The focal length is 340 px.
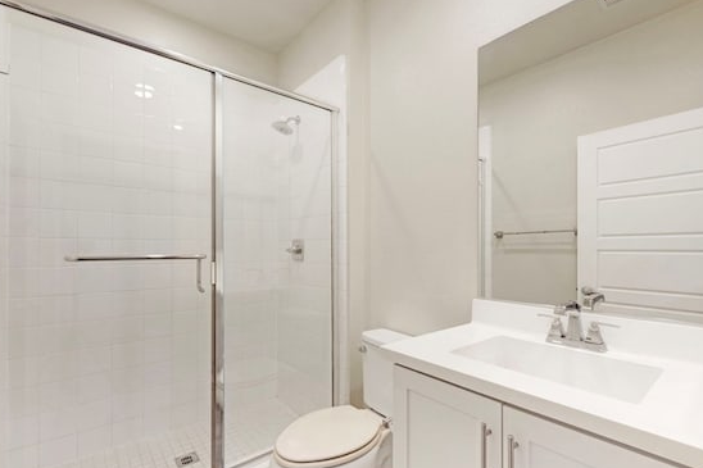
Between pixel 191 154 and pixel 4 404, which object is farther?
pixel 191 154

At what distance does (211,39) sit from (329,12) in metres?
0.83

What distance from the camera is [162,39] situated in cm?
214

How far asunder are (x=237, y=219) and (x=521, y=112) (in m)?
1.50

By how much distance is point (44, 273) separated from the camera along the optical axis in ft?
5.63

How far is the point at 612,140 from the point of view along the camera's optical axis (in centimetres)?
109

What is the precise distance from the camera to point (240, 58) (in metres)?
2.45

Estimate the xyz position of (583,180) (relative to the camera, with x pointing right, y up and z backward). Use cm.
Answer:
(77, 18, -116)

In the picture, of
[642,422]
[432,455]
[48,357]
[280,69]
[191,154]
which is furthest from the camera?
[280,69]

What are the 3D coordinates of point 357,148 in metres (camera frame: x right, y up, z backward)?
(0.03, 0.49, -1.98)

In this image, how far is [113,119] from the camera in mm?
1922

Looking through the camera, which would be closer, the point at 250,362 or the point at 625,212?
the point at 625,212

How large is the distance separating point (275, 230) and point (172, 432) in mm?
1327

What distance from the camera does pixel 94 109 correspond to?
187cm

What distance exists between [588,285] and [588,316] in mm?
103

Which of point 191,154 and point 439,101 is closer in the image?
point 439,101

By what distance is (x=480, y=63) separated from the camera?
4.68 ft

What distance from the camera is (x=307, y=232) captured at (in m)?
2.11

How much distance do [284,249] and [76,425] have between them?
1409 mm

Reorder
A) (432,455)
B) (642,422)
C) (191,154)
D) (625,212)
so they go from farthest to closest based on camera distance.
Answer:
(191,154)
(625,212)
(432,455)
(642,422)

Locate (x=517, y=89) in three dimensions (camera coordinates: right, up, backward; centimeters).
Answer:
(64, 55, -134)

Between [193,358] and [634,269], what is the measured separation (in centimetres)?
220

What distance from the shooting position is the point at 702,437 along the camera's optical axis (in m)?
0.54
